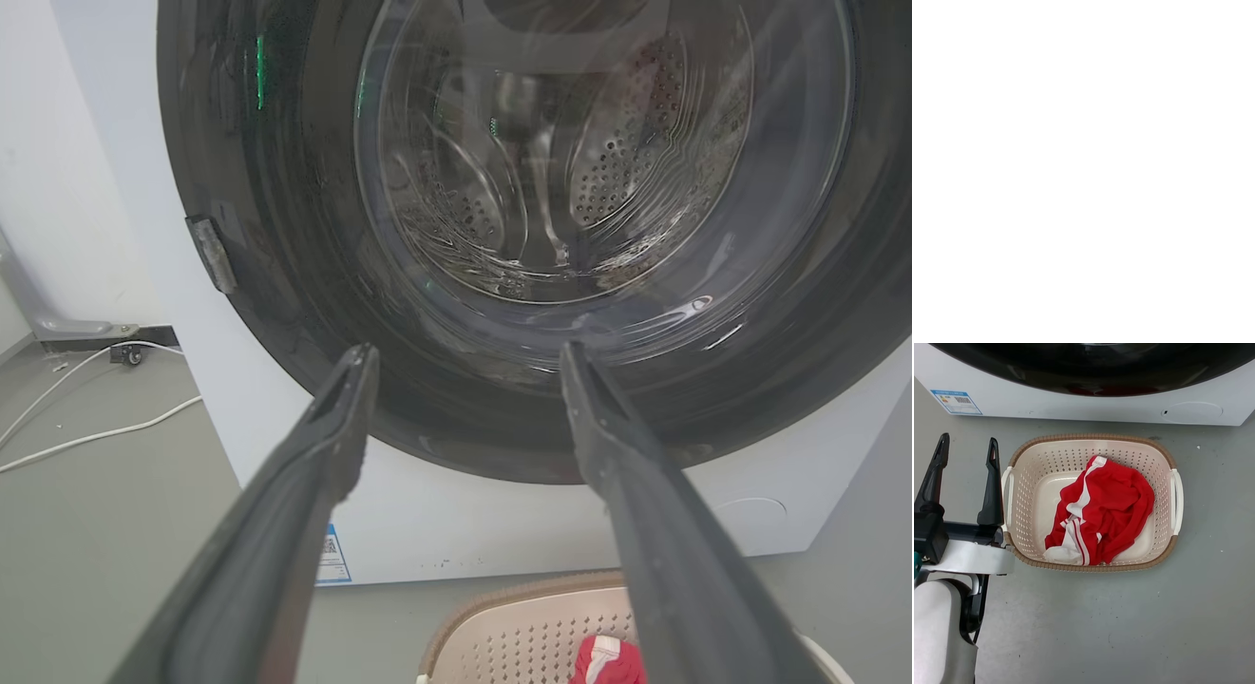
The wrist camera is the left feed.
1. What's the depth of the surface at (x=368, y=552) in this frame? In m, please.
0.502 m.
2. How far is the door at (x=901, y=239) from where the picture was taken? In m, please.
0.271 m.
3. depth of the surface at (x=840, y=404)
In m, please.
0.396 m.
